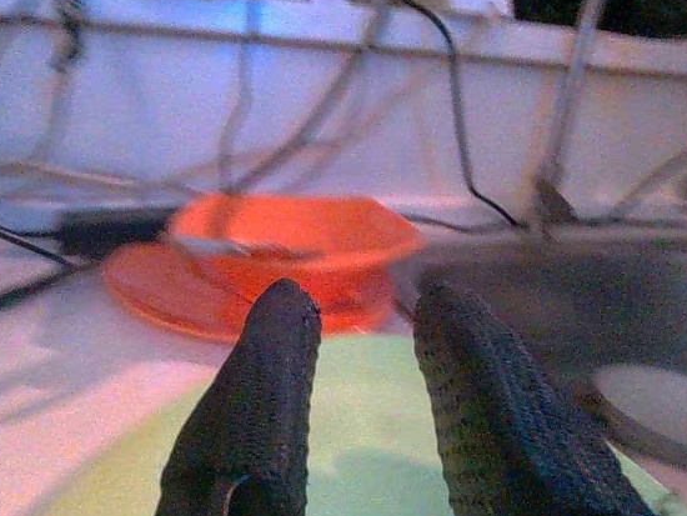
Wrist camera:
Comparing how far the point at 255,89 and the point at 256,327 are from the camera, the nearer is the point at 256,327.
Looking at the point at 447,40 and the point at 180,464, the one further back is the point at 447,40.
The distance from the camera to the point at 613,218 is 71.4 cm.
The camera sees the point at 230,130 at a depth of 52.8 cm.
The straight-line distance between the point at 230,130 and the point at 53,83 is 17.1 cm.
